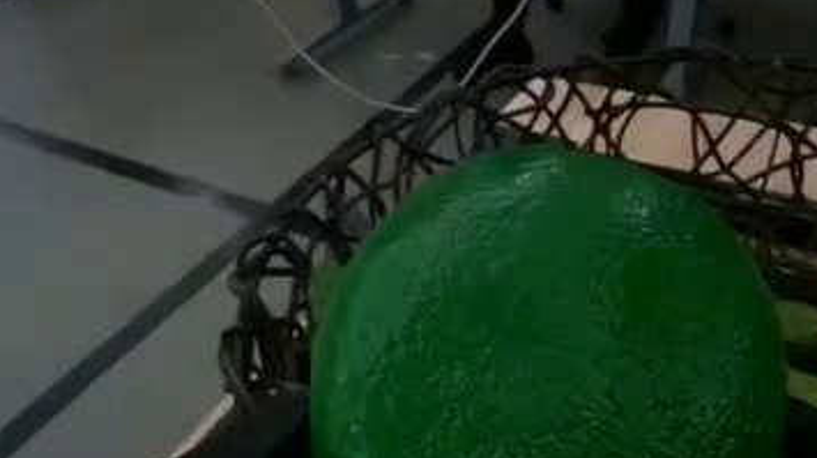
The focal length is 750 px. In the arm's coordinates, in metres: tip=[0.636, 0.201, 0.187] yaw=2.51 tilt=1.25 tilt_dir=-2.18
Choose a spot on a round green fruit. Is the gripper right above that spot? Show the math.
Round green fruit: pixel (544, 410)
Where the gripper would land: (550, 431)
Offset right in the picture ~ -0.002 m
Offset up in the picture ~ -0.020 m (measured parallel to the ground, though from here the point appears above the landing spot)
Picture right, in the arm's axes = (cos(yaw), sin(yaw)) = (cos(2.51), sin(2.51)) = (-0.807, 0.590)
Picture up, in the arm's axes = (-sin(yaw), cos(yaw)) = (-0.590, -0.807)
Move = offset right * picture right + offset up * picture up = -0.002 * (-0.807, 0.590) + (-0.020) * (-0.590, -0.807) = (0.013, 0.015) m
Goal = tip + move = (0.636, 0.201) + (0.013, 0.015) = (0.649, 0.216) m
Length of the move = sqrt(0.013**2 + 0.015**2) = 0.01985 m
Lined up (within 0.02 m)? 0.01985 < 0.02, so yes
